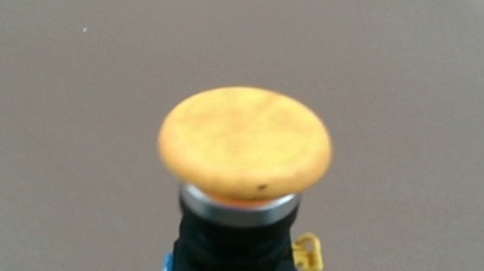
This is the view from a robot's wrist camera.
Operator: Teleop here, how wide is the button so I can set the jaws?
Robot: 1.5 inches.
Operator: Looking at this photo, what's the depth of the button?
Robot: 4.4 inches.
